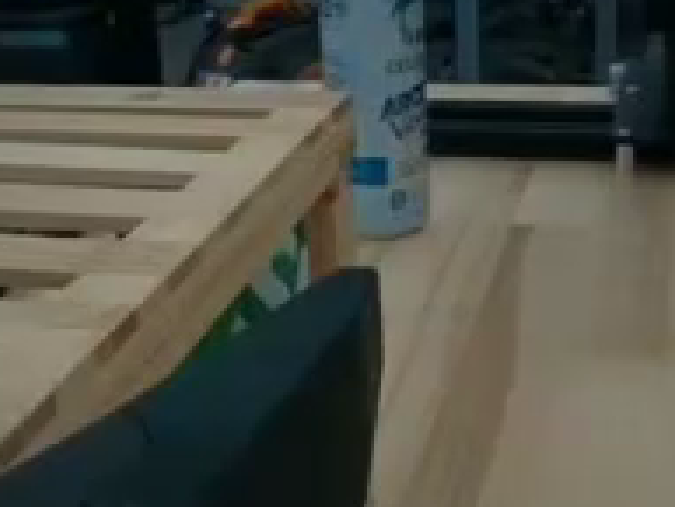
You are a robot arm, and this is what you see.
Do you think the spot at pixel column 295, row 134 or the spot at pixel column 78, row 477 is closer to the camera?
the spot at pixel column 78, row 477
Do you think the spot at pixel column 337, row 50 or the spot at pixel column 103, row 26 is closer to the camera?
the spot at pixel column 337, row 50
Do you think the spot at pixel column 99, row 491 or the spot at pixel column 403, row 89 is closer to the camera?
the spot at pixel column 99, row 491
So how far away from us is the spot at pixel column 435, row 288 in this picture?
23.3 inches
